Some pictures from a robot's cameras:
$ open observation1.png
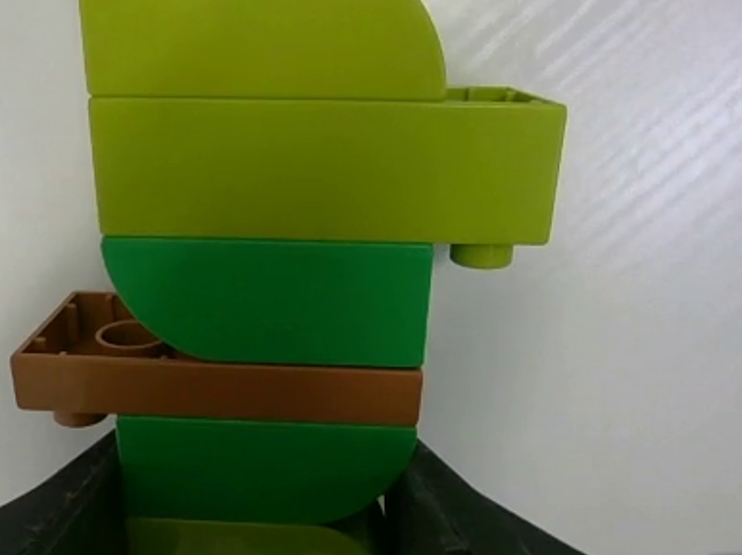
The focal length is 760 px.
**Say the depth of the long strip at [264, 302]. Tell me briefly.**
Maybe 4 inches.

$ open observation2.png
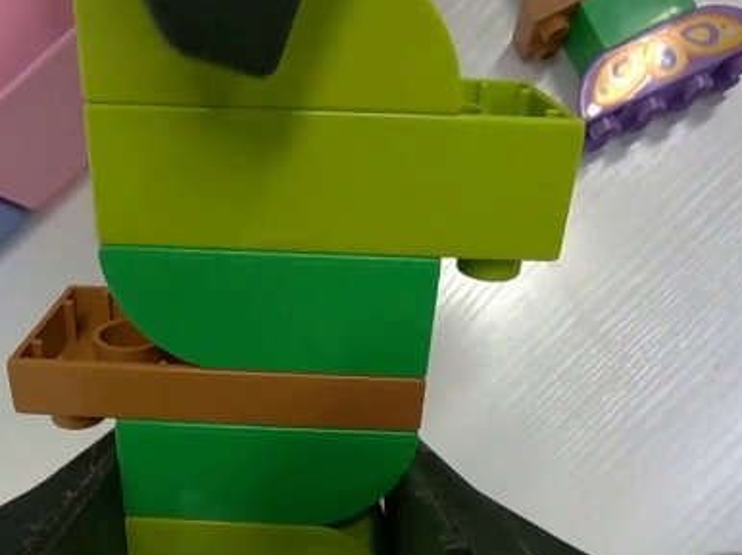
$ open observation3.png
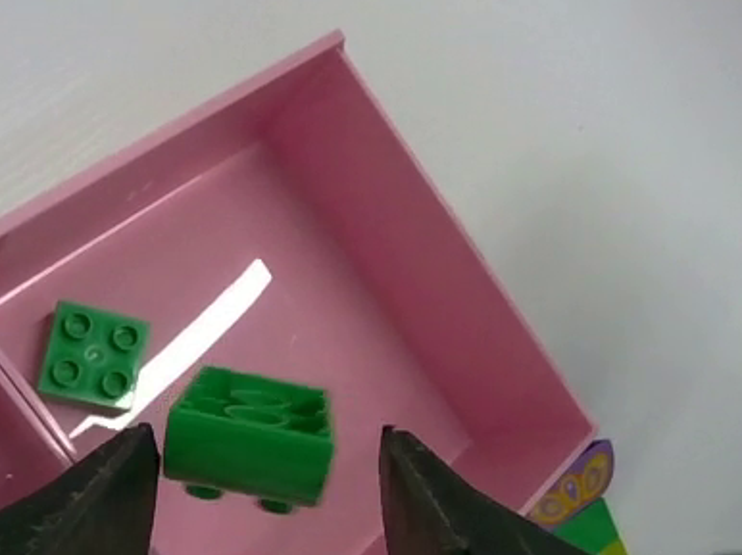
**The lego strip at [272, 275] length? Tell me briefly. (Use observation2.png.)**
2 inches end to end.

